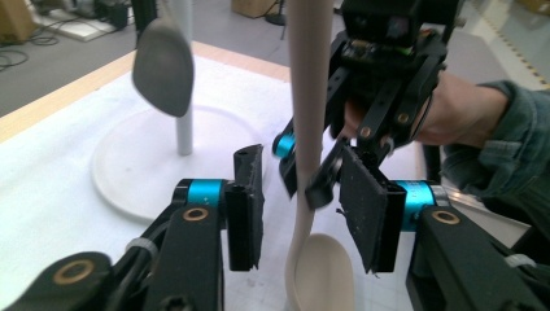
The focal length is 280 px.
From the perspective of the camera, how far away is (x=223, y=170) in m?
0.34

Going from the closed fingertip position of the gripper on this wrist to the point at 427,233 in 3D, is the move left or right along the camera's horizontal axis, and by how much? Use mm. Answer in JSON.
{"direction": "right", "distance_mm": 27}

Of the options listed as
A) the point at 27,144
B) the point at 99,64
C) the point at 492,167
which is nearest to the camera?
the point at 492,167

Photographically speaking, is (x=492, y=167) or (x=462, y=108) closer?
(x=462, y=108)

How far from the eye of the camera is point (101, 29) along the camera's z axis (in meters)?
1.87

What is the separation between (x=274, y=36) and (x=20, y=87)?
1.73 m

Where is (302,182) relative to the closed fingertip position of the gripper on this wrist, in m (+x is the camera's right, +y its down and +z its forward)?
(0.005, 0.006, 0.031)

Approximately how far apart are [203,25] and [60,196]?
2.36m

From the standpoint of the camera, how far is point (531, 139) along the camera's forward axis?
0.23m

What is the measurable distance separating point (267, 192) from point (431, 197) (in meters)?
0.27

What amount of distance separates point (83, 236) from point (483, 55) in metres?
3.11

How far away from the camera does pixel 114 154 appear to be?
0.33 metres

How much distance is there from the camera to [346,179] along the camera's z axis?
0.11 meters

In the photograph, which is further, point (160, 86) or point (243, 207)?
point (160, 86)

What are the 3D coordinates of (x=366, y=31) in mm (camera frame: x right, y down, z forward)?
(55, -74, 168)

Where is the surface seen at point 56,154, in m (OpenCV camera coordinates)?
(-0.263, -0.001, 0.335)

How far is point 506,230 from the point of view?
1.18 metres

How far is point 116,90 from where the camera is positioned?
44.5 centimetres

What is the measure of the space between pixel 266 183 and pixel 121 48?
1.88 meters

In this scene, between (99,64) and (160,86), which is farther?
(99,64)

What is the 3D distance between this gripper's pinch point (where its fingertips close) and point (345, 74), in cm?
9.8

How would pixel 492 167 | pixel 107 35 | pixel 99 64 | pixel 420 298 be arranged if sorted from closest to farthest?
pixel 420 298 → pixel 492 167 → pixel 99 64 → pixel 107 35

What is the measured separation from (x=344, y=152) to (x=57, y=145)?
14.90 inches

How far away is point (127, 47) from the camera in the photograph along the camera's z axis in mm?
1813

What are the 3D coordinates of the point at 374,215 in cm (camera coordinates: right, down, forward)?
(2.8, 1.7, 7.9)

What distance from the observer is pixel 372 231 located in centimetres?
7.9

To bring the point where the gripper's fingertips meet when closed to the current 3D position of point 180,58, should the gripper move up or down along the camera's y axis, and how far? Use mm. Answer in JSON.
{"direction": "up", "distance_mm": 90}
